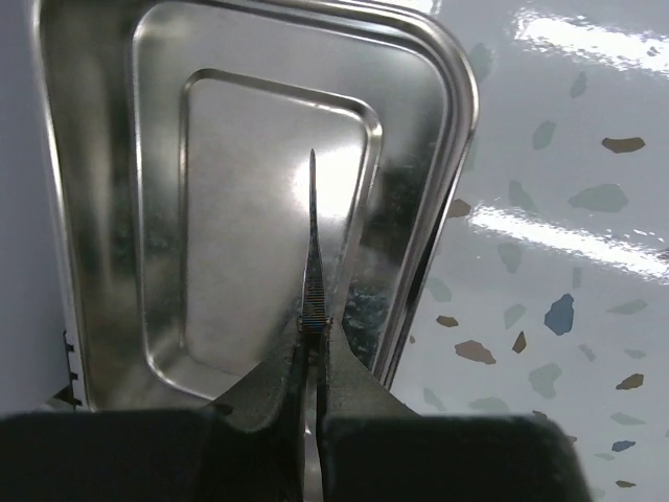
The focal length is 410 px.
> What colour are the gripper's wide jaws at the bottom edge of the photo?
The gripper's wide jaws are black.
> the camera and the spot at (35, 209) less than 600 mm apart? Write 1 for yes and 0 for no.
1
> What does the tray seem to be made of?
The tray seems to be made of shiny metal, such as stainless steel.
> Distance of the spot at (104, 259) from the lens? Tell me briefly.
206 mm, roughly.
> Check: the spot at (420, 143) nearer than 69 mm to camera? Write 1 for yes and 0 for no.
0
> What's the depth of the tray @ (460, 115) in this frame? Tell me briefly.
About 161 mm.
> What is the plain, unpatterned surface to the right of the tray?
It's not plain; it's speckled
